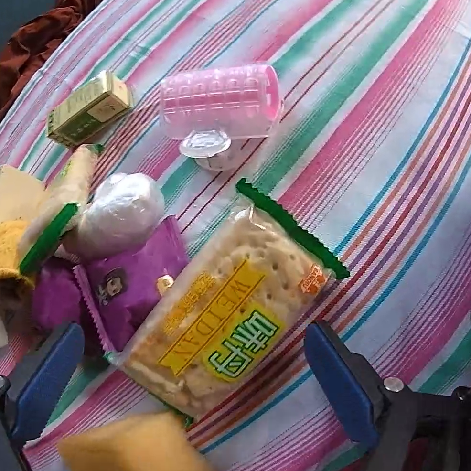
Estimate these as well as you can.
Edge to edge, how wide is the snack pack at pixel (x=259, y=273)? 5.0 cm
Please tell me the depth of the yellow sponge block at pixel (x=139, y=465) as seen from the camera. 9.5 cm
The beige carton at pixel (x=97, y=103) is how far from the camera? 19.8 cm
